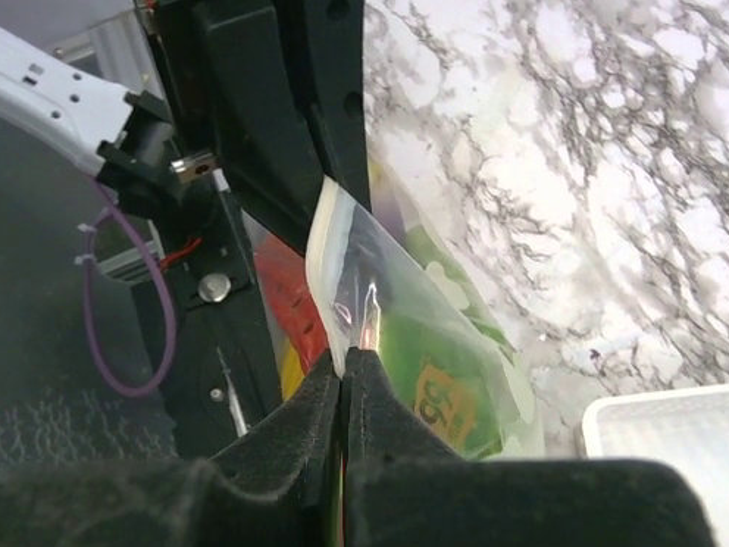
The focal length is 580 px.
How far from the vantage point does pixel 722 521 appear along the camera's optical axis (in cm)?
43.1

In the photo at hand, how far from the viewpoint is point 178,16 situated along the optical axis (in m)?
0.164

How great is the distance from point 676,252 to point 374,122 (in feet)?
1.041

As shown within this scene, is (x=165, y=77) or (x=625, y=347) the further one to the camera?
(x=625, y=347)

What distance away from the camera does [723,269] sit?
0.504 meters

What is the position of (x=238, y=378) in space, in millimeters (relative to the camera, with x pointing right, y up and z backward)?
(-113, -94, -517)

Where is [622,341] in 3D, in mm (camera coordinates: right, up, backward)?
(223, -59, -492)

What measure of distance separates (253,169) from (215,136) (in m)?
0.019

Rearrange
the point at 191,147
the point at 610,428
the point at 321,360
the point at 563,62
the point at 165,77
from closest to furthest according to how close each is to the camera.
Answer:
the point at 321,360, the point at 165,77, the point at 191,147, the point at 610,428, the point at 563,62

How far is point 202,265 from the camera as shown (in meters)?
0.555

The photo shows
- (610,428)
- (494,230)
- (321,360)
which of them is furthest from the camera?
(494,230)

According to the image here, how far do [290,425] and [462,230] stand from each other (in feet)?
1.541

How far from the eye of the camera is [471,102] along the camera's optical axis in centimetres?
59.5

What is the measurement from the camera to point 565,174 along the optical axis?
554 millimetres

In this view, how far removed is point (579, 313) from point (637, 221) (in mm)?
108

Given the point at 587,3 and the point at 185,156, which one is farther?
the point at 587,3

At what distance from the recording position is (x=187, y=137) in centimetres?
22.5

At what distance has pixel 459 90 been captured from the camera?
60.2 centimetres

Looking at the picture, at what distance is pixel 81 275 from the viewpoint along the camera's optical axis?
56.9cm

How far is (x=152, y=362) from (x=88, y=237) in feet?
0.501

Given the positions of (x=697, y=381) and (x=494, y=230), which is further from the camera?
(x=494, y=230)

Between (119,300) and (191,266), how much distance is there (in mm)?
77

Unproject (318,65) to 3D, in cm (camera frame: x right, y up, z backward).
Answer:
(-1.4, 6.5, -18.2)
